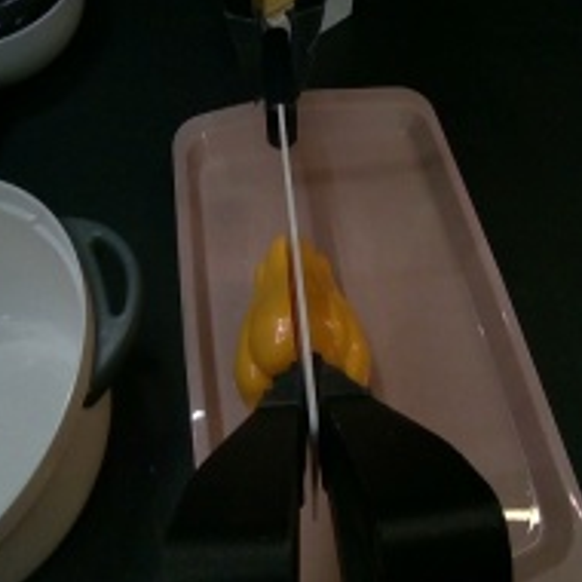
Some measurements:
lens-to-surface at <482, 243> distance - 245 mm.
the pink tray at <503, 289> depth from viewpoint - 234 mm.
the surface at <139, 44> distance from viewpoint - 320 mm.
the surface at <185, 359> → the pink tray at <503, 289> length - 155 mm.
